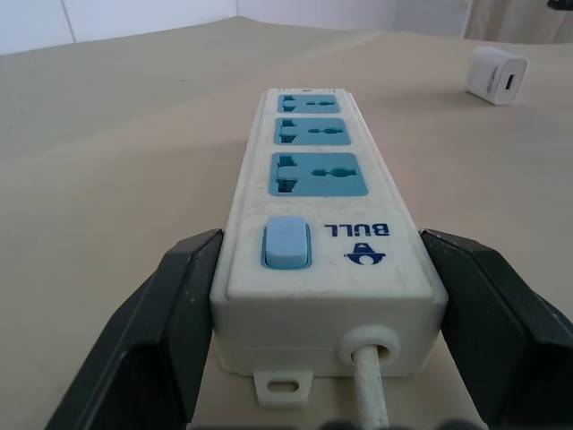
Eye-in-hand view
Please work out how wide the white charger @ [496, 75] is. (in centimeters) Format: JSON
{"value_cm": 4.4}
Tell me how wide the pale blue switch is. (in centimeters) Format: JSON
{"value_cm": 1.0}
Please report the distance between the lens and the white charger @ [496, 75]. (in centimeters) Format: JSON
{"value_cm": 28.1}
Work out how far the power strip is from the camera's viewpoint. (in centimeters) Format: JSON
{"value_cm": 8.3}
